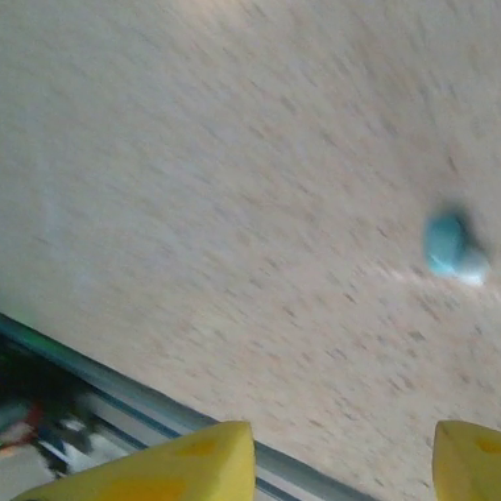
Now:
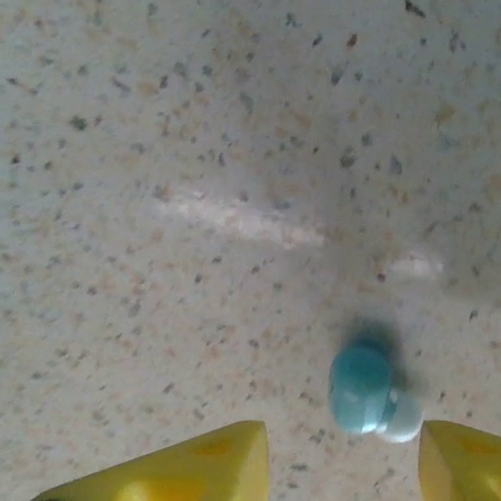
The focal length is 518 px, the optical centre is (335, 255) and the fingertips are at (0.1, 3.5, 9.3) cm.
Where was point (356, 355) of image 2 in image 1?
[441, 224]
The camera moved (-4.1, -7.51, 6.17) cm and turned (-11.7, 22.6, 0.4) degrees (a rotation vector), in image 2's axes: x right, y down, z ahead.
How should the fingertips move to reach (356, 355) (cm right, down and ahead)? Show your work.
Same point in image 1: (441, 224)
Lens distortion: small
With the camera's turn undone = (441, 224) rotated by (11.7, -22.6, -0.4) degrees = (233, 114)
Disparity in y = 114 − 355 = -241 px
Pixels from centre = 114 − 255 = -141 px
Depth = (focal length × move down − pixels from centre × move ahead) / disparity = (518 × (-7.51) − (-141) × 6.17) / (-241) = (-3890.18 − (-869.97)) / (-241) = -3020.21 / (-241) = 12.5 cm
Right of the camera = (x − centre x) × depth / focal length = (356 − 335) × 12.5 / 518 = 0.5 cm
Down from the camera = (y − centre y) × depth / focal length = (355 − 255) × 12.5 / 518 = 2.4 cm
From the fingertips = (right, down, depth) − fingertips = (0.5, 2.4, 12.5) − (0.1, 3.5, 9.3) = (0.4, -1.1, 3.2) cm
Between the fingers? no
